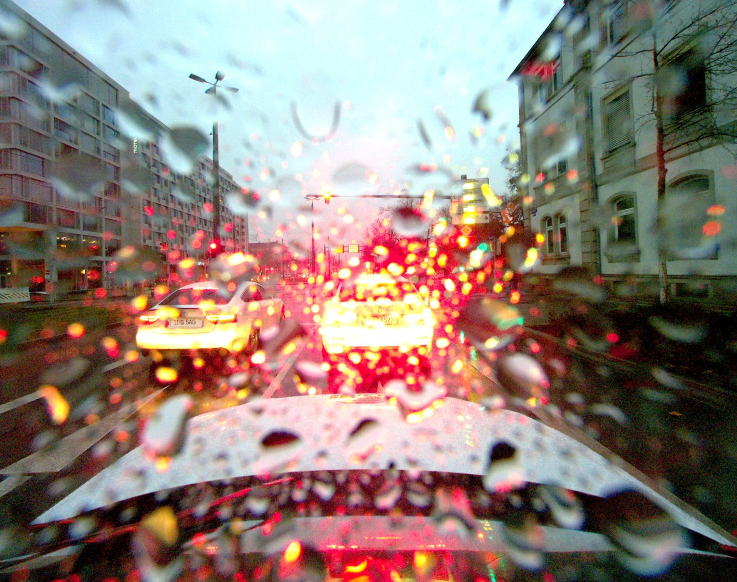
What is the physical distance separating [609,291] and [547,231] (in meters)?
4.88

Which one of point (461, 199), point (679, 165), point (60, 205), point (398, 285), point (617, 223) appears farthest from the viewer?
point (60, 205)

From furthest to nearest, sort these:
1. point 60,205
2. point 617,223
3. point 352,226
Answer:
point 352,226
point 60,205
point 617,223

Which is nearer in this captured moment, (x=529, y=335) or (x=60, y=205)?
(x=529, y=335)

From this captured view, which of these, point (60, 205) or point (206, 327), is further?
point (60, 205)

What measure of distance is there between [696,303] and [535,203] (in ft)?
29.7

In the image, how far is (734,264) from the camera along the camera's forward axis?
8.97 metres

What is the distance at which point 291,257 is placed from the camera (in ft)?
159

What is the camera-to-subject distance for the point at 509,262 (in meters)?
16.1

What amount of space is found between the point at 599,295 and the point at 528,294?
364 cm

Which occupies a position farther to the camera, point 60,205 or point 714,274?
point 60,205

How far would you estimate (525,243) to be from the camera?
15806mm

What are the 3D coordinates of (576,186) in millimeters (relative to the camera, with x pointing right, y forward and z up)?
(8786, 14355, 4429)

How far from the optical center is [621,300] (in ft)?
41.1

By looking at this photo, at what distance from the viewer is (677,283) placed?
10.5 metres

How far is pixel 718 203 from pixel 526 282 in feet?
24.0

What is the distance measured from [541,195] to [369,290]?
613 inches

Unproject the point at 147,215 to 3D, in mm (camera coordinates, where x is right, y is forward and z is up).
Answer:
(-41132, 58347, 13764)

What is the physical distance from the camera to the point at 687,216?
34.2 ft

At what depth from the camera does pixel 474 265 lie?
78971 millimetres

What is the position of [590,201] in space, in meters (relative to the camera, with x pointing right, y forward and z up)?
(8.79, 13.51, 3.57)

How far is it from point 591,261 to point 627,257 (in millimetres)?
1453

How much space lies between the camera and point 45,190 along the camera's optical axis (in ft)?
133
